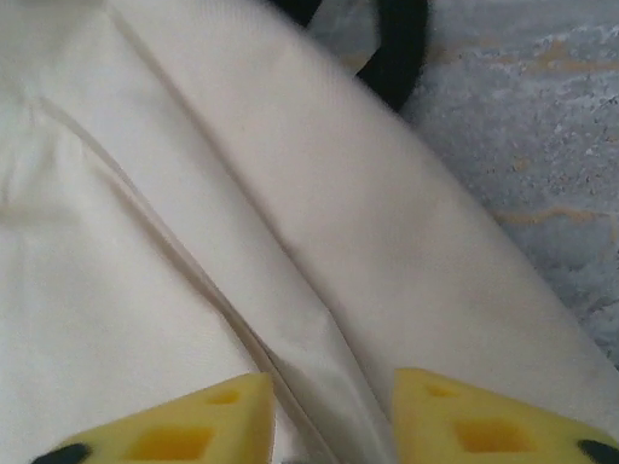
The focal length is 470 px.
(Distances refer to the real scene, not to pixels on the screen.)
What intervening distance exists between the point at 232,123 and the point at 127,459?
113 mm

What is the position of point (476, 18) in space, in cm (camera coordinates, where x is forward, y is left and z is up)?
(14.5, -5.3, 6.8)

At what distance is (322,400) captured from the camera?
0.14m

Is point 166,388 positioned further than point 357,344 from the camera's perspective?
Yes

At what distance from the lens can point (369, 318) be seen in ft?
0.45

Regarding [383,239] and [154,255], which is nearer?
[383,239]

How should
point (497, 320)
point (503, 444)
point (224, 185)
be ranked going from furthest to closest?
point (224, 185), point (497, 320), point (503, 444)

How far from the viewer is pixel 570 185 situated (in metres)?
0.13

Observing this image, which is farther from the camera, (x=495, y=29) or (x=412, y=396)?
(x=495, y=29)

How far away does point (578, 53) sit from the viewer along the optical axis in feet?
0.43

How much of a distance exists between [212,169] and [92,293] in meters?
0.07

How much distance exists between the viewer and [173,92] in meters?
0.17

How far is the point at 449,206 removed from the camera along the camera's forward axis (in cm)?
13.3

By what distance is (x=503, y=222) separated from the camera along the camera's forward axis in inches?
5.44

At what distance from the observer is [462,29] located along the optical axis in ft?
0.48

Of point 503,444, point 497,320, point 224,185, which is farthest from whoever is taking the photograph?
point 224,185

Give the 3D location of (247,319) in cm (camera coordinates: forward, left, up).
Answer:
(14.6, 1.9, -2.7)

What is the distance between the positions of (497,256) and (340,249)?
0.04 metres

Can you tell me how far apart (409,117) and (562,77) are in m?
0.05

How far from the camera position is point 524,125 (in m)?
0.14

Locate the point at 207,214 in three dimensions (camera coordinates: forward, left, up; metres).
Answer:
(0.154, 0.033, 0.006)

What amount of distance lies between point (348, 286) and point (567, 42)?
96 mm
